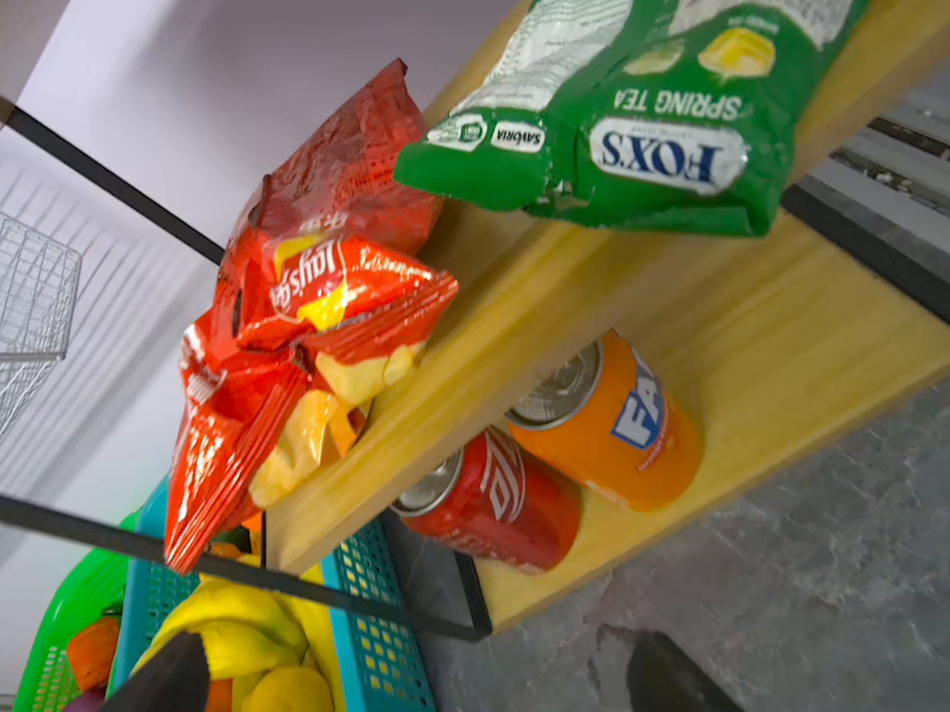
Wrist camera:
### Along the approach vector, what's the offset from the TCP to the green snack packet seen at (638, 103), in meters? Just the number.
0.095

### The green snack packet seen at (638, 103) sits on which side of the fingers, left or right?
right

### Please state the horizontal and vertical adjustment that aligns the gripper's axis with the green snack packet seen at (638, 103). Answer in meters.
right: 0.063, up: 0.082

